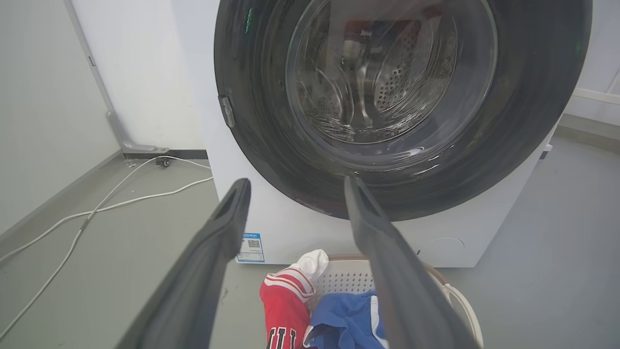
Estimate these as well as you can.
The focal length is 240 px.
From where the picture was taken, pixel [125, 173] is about 104.7 centimetres away.
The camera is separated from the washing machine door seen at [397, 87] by 40.5 centimetres.
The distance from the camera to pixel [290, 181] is 41.6 centimetres.
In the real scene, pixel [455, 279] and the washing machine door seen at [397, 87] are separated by 51.2 centimetres, point to point.
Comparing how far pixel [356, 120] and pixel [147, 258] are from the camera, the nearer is pixel [356, 120].
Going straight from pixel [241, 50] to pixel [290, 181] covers 21.6 centimetres.
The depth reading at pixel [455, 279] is 58.9 centimetres.
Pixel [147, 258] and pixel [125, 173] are 57.2 centimetres apart.
